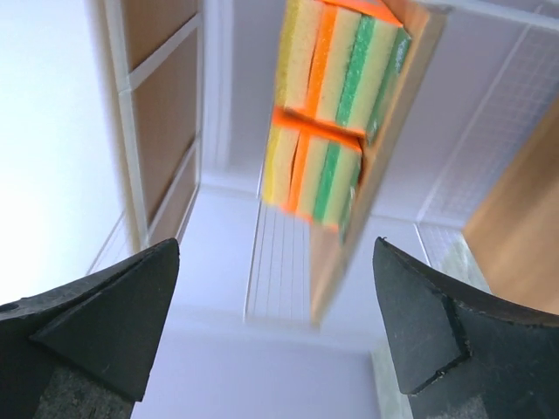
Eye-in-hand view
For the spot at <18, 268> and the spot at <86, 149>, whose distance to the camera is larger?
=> The spot at <18, 268> is further away.
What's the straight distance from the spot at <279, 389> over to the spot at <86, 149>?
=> The distance is about 63.2 centimeters.
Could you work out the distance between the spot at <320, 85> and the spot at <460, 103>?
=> Straight line: 25.1 centimeters.
